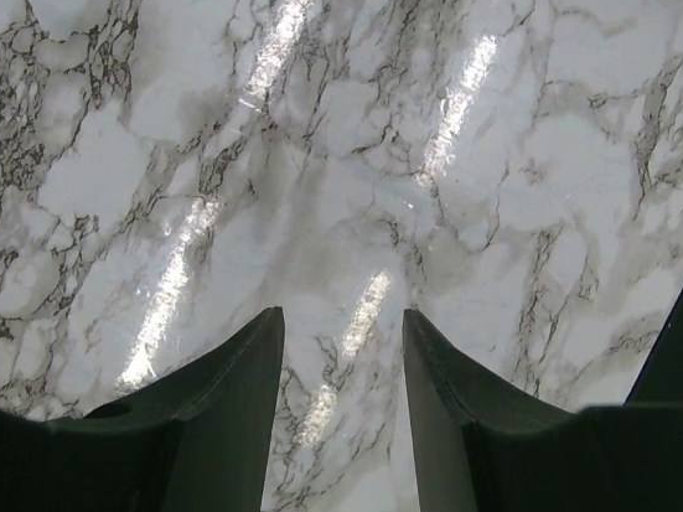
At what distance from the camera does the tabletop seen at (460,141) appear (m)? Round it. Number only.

0.28

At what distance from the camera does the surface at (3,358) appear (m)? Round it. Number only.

0.25

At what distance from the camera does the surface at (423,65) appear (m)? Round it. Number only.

0.27

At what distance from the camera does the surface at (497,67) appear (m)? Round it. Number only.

0.28

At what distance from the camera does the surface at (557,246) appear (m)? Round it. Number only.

0.30

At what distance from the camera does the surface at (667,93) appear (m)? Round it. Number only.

0.30

